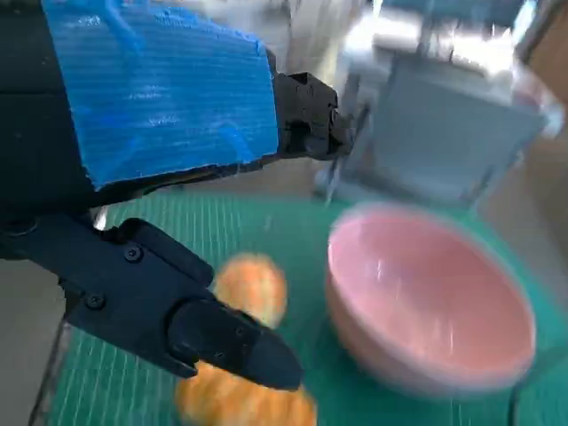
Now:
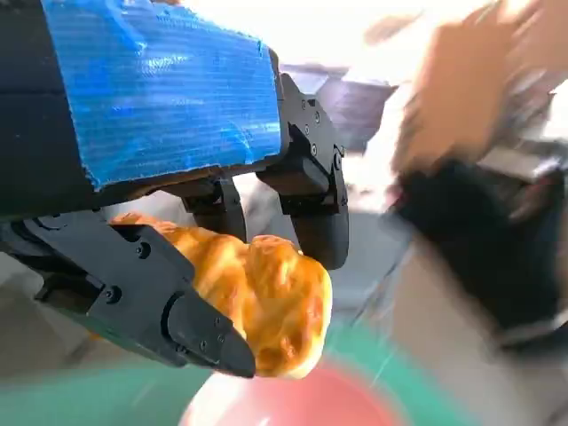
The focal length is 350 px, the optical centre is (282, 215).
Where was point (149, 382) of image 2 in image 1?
[274, 217]
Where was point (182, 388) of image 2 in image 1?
[301, 227]
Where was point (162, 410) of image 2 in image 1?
[286, 240]
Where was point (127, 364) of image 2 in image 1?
[254, 198]
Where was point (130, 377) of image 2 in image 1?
[258, 209]
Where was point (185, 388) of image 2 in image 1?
[305, 228]
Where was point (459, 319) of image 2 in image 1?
[544, 239]
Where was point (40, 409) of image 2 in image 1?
[191, 216]
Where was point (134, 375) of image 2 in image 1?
[261, 208]
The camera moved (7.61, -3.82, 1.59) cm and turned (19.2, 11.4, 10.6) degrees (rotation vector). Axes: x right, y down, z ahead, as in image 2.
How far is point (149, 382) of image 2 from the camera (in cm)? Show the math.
Same point in image 1: (274, 217)
Lens distortion: small
With the camera's turn undone = (274, 217) rotated by (-19.2, -11.4, -10.6) degrees = (212, 349)
Disparity in x = 212 − 149 = 63 px
Pixels from centre = 212 − 282 = -70 px
Depth = (focal length × move right − pixels from centre × move ahead) ÷ disparity = (350 × 7.61 − (-70) × 1.59) ÷ 63 = (2663.5 − (-111.3)) ÷ 63 = 2774.8 ÷ 63 = 44.0 cm
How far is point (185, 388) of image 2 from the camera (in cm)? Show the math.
Same point in image 1: (305, 228)
Lens distortion: small
With the camera's turn undone = (305, 228) rotated by (-19.2, -11.4, -10.6) degrees = (248, 354)
Disparity in x = 248 − 185 = 63 px
Pixels from centre = 248 − 282 = -34 px
Depth = (focal length × move right − pixels from centre × move ahead) ÷ disparity = (350 × 7.61 − (-34) × 1.59) ÷ 63 = (2663.5 − (-54.06)) ÷ 63 = 2717.56 ÷ 63 = 43.1 cm
